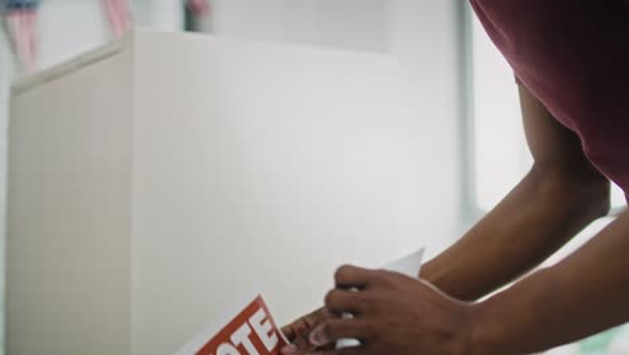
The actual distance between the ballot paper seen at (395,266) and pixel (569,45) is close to 0.27 m.
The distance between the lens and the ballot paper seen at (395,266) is 0.95 m.
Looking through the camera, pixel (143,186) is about 1.34 m away.
